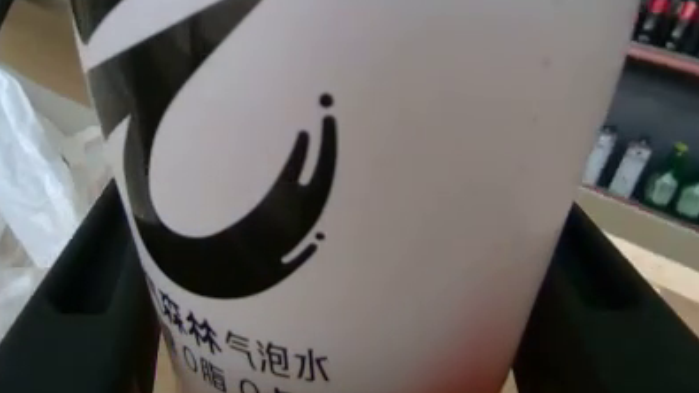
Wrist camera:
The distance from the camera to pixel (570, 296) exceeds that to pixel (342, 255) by 0.021 m.
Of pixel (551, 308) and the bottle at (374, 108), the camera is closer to the bottle at (374, 108).
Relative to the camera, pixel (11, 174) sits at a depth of 0.357 m.
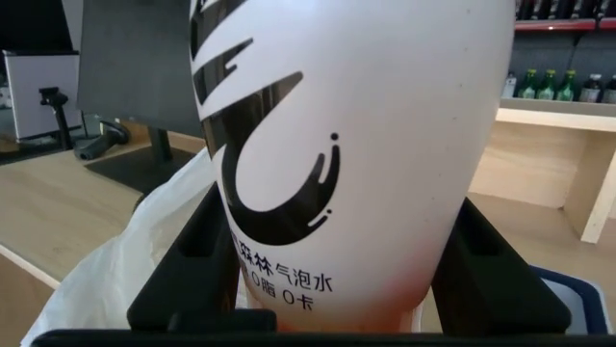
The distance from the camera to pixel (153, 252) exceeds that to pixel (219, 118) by 0.293 m.
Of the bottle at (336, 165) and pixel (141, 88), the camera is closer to the bottle at (336, 165).
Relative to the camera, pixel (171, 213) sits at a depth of 0.384 m.
